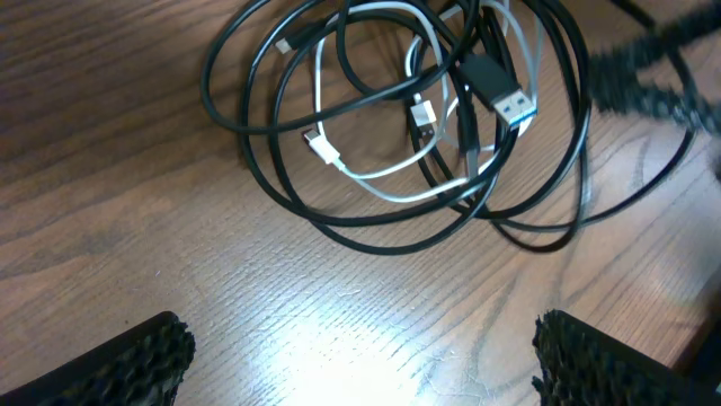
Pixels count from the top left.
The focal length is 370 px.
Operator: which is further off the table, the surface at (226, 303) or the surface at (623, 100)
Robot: surface at (623, 100)
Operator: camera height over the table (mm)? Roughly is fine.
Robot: 218
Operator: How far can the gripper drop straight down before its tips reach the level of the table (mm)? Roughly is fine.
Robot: 128
